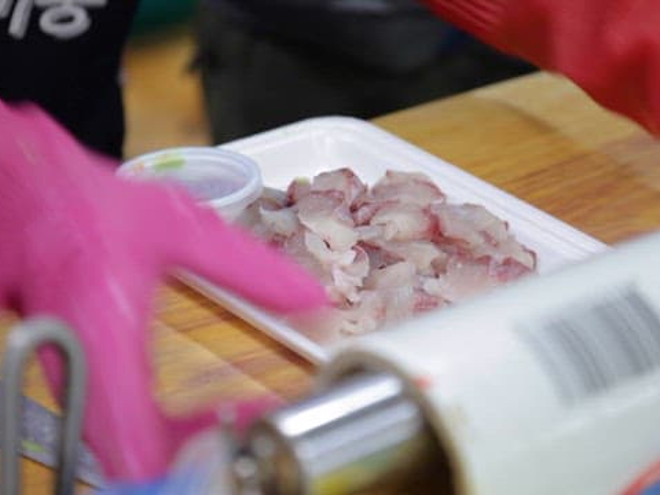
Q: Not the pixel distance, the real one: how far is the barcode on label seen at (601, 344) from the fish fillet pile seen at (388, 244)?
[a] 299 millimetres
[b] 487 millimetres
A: a
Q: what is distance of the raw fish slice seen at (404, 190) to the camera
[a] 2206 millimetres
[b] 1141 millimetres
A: b
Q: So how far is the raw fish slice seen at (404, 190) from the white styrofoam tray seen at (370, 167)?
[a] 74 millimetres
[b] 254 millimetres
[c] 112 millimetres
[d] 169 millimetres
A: a
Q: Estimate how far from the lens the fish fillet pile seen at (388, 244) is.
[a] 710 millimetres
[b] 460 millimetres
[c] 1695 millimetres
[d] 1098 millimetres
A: d
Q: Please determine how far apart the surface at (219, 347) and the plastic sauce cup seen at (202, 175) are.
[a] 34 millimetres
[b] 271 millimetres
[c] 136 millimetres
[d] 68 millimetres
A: c
